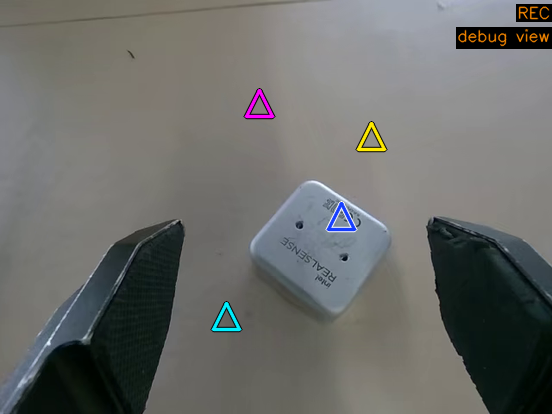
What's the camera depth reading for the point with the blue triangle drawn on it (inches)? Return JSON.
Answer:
{"answer_in": 5.1}
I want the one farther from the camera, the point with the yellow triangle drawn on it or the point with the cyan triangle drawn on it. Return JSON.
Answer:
{"answer": "point with the yellow triangle drawn on it"}
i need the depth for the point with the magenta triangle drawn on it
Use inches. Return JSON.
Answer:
{"answer_in": 7.0}
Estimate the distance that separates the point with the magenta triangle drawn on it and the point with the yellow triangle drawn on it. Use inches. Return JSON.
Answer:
{"answer_in": 2.4}
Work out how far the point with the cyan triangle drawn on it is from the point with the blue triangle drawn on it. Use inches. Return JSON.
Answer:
{"answer_in": 2.2}
